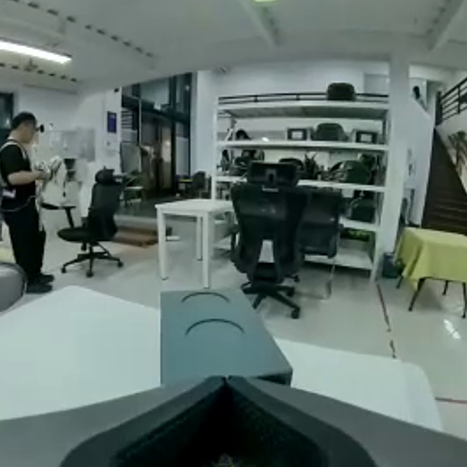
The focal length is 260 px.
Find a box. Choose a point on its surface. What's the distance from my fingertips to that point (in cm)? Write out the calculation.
Where the fingertips would meet: pixel (213, 377), depth: about 10.7 cm
Box: pixel (219, 335), depth: about 36.2 cm
Ahead = object depth - fingertip depth = 36.2 - 10.7 = 25.5 cm
Right of the fingertips: about -0.7 cm
Down from the fingertips: about 6.4 cm
Straight-line distance = sqrt(ahead^2 + right^2 + down^2) = sqrt(25.5^2 + (-0.7)^2 + 6.4^2) = 26.3 cm
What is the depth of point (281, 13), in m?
2.340
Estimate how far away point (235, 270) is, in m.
3.015
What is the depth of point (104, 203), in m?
2.847
